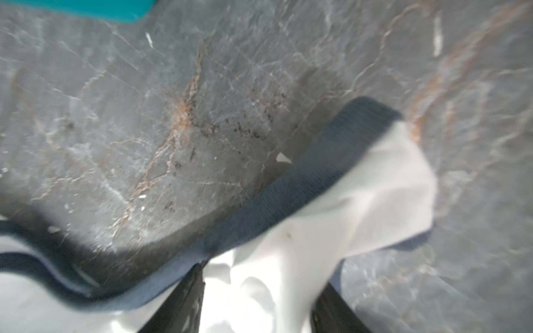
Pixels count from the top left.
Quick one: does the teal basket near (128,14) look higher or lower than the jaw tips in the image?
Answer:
Higher.
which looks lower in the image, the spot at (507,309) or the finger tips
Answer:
The spot at (507,309).
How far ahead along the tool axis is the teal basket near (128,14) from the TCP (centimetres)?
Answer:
4.0 centimetres.
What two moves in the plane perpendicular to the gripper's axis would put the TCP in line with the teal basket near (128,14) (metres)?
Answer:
Left 0.055 metres / up 0.107 metres.
